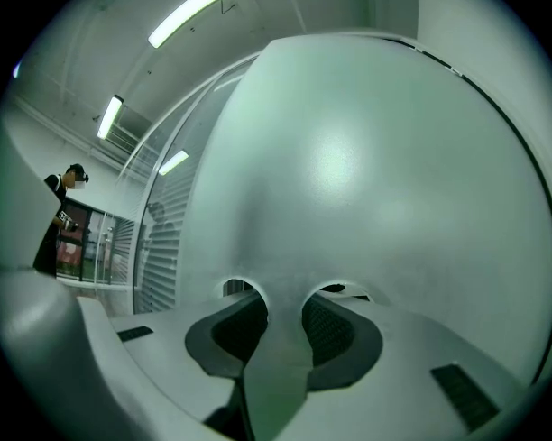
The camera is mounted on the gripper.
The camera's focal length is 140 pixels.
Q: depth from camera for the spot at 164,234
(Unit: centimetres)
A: 28.5 centimetres
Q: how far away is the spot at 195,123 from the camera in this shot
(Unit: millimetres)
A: 448 millimetres
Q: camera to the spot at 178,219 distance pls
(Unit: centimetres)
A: 27.5 centimetres
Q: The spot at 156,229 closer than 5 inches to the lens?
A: Nope
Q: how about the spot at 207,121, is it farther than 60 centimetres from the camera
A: Nope
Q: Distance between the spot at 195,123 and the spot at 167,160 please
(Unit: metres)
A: 0.194 metres
